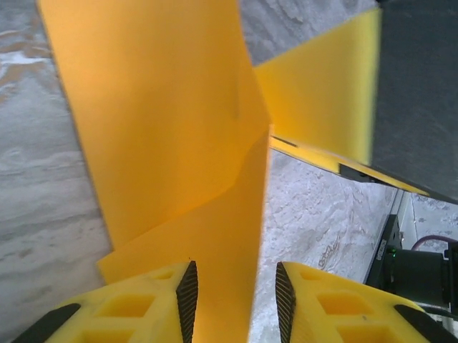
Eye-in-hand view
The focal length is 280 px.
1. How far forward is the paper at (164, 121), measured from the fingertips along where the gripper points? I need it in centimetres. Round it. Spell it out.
Four centimetres.
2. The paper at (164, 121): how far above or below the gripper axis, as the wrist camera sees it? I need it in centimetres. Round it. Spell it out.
Four centimetres up.
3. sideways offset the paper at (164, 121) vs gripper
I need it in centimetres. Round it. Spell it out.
Three centimetres to the left.
